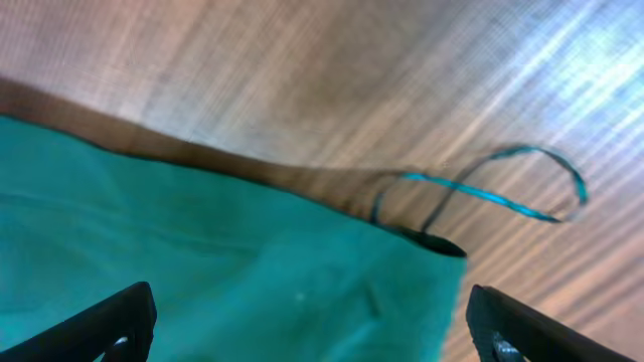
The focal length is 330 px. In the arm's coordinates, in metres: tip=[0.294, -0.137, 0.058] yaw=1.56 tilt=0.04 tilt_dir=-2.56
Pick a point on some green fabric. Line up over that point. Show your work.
Green fabric: at (287, 283)
Where the gripper would land: (322, 197)
Gap right in the image ≈ -0.018 m
Gap up in the image ≈ -0.051 m
Image right, in the arm's axes = (cos(yaw), sin(yaw)) = (cos(1.56), sin(1.56)) = (0.011, 1.000)
Image up, in the arm's axes = (-sin(yaw), cos(yaw)) = (-1.000, 0.011)
Move = gap right × image right + gap up × image up = -0.018 × (0.011, 1.000) + (-0.051) × (-1.000, 0.011) = (0.051, -0.019) m
Goal = tip + move = (0.294, -0.137) + (0.051, -0.019) = (0.345, -0.156) m
Distance to move = √(0.051² + (-0.019)²) = 0.054 m
Lined up before moving (within 0.02 m)? 0.054 ≥ 0.02, so no
